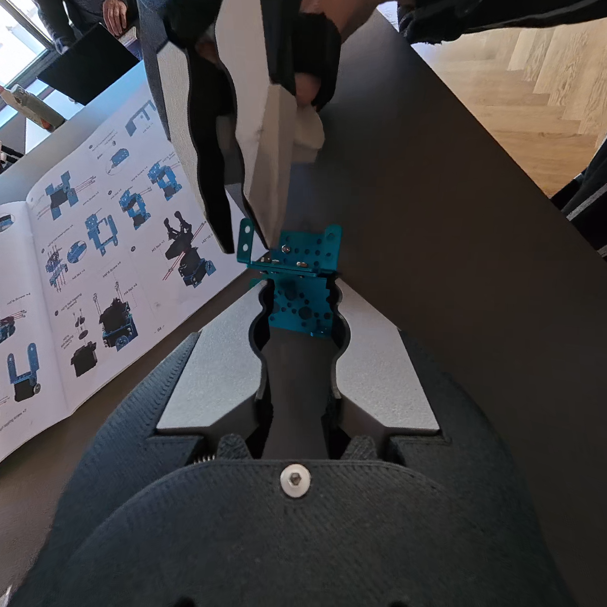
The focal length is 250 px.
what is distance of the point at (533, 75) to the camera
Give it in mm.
1119 mm
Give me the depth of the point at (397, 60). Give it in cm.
18.4 cm
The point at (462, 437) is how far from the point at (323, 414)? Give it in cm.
9.2 cm
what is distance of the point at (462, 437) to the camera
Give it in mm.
61 mm
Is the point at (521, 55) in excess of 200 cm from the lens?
nope
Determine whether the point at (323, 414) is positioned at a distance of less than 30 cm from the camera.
yep
